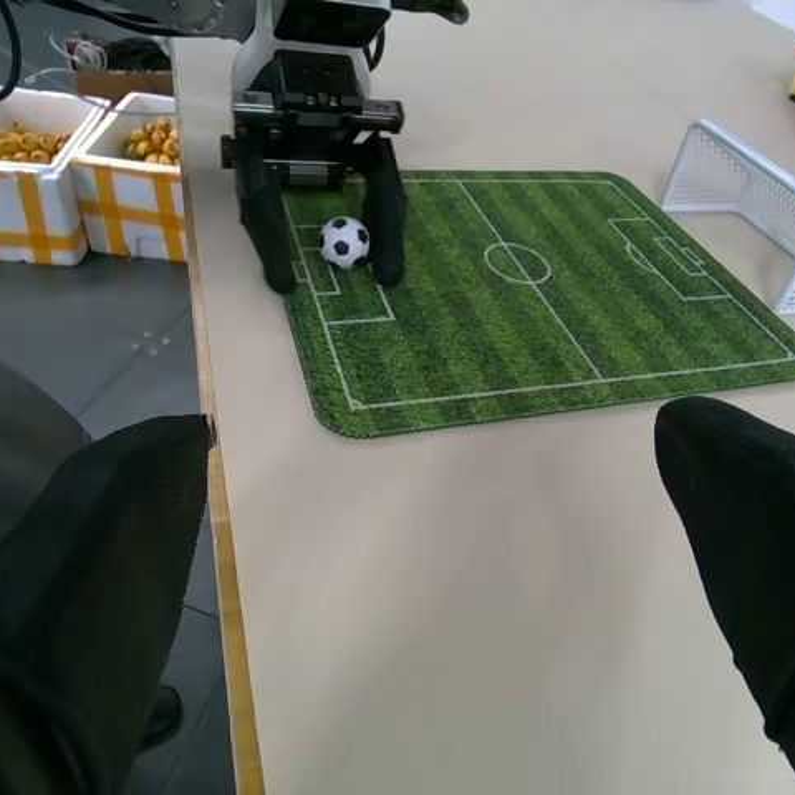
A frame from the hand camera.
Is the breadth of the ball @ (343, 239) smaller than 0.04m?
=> Yes
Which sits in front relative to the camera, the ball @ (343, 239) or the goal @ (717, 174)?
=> Pretty sure it's the ball.
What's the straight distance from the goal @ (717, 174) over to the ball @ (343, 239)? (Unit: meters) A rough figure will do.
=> That's roughly 0.25m.
